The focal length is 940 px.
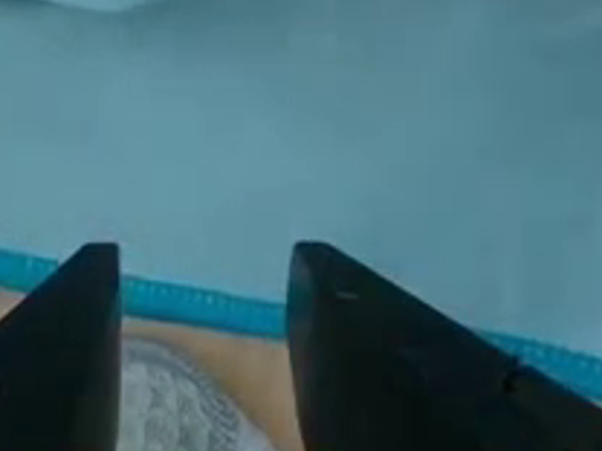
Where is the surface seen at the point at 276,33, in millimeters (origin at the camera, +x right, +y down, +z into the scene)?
(-6, -44, 215)

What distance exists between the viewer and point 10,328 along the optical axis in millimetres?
80

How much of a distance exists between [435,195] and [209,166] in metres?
0.05

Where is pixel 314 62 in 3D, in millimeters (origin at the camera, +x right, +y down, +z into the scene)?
(2, -37, 214)

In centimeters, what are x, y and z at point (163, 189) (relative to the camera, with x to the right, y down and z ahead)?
(-3.2, -0.8, 21.2)

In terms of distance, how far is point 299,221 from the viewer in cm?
21.1

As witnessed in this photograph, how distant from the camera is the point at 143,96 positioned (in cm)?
21.4

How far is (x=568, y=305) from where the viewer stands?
209 millimetres

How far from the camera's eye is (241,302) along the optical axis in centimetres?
20.7

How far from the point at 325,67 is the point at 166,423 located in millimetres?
85

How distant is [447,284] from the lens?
210 mm

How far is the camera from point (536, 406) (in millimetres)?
74

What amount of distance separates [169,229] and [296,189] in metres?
0.03

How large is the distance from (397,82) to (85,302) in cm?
13.9

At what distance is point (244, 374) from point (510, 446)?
0.14 metres

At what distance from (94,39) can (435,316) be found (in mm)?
148

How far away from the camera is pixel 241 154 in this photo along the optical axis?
0.21m

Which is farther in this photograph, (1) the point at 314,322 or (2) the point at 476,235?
(2) the point at 476,235

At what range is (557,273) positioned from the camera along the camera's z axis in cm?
21.0

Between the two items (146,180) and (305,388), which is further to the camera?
(146,180)
